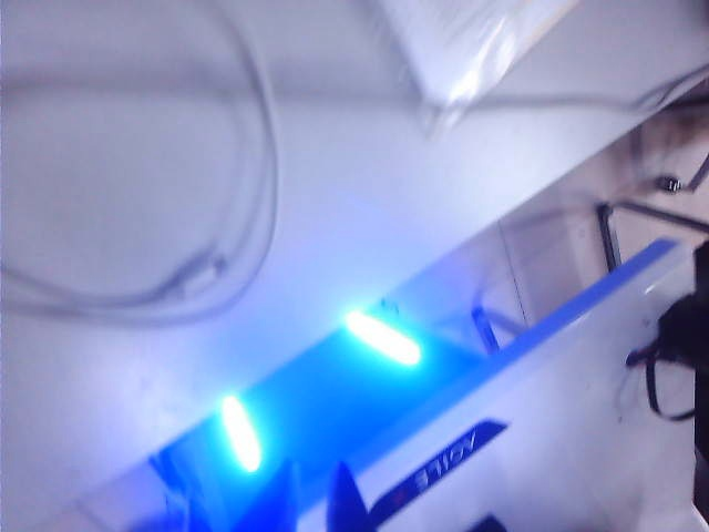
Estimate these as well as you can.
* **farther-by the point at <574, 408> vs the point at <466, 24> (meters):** 0.172
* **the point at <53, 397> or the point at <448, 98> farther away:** point at <448, 98>
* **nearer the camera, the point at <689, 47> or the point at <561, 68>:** point at <561, 68>
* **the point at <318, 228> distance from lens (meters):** 0.279
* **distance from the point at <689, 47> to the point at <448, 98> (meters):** 0.238
